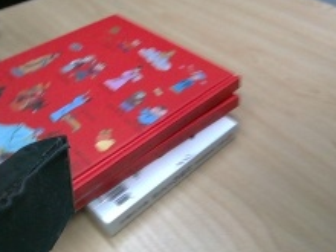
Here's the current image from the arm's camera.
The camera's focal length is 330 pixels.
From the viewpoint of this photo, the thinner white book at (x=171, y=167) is 23.6 centimetres away.
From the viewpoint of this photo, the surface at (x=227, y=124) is 26.5 centimetres away.
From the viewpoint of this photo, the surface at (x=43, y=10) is 45.3 centimetres away.
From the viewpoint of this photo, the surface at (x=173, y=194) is 23.9 centimetres away.
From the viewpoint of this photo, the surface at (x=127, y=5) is 45.4 centimetres away.
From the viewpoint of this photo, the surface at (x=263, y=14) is 42.9 centimetres away.
